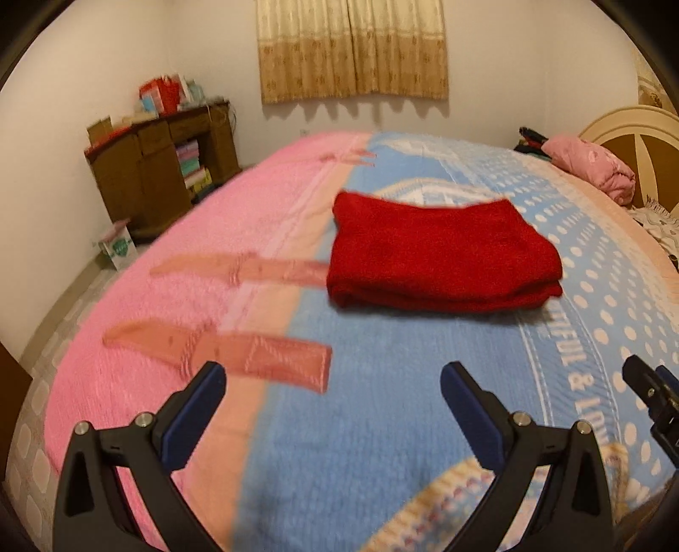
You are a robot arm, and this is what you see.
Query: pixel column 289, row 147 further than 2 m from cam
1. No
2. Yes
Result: 1
